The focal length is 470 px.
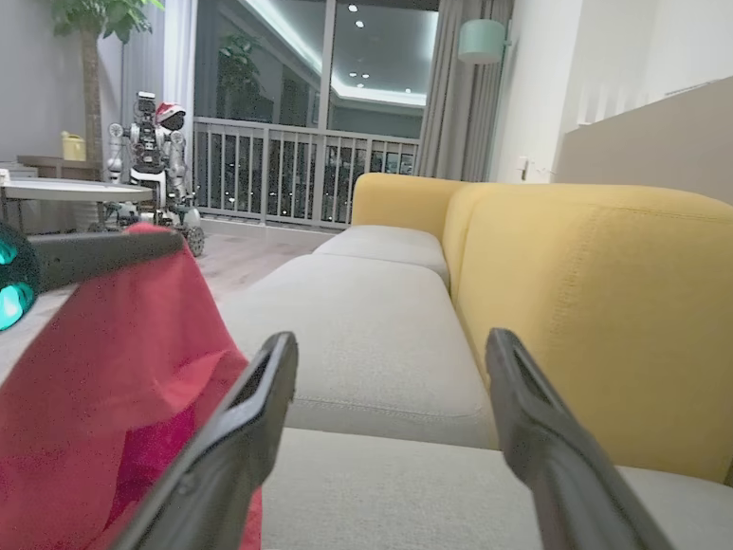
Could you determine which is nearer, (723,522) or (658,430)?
(723,522)

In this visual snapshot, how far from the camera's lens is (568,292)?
587 millimetres

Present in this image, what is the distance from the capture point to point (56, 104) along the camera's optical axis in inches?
123.57

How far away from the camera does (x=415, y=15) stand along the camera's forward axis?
12.883 feet

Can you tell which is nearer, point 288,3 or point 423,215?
point 423,215

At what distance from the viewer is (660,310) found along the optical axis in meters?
0.555

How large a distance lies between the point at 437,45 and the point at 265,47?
4.910ft

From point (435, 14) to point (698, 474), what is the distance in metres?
4.083

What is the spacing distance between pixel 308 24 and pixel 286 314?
3.819 metres

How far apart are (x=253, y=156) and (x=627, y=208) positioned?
399.5cm

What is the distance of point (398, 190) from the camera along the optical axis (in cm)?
294.1

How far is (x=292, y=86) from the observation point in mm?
4139

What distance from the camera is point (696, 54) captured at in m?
1.371

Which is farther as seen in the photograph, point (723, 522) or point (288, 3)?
point (288, 3)

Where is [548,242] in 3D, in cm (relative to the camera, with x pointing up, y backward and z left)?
(4.6, -65.6, -25.8)

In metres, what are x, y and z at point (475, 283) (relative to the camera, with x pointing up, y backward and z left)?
(-0.022, -1.214, -0.286)

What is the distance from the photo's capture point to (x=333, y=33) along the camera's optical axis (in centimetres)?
401.9

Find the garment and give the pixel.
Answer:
[99,399]
